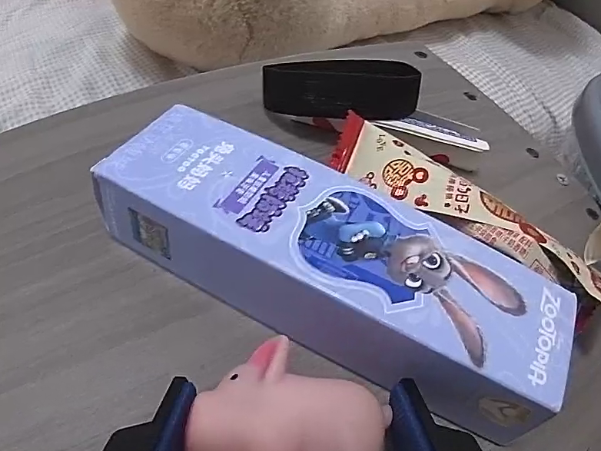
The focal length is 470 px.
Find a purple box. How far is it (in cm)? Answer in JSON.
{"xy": [367, 280], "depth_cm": 12.1}
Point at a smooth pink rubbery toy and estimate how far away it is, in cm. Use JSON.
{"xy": [269, 426], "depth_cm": 9.9}
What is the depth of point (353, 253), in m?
0.126
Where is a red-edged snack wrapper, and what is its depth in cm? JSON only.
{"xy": [380, 159], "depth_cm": 16.9}
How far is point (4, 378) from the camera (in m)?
0.121
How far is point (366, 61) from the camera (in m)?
0.202
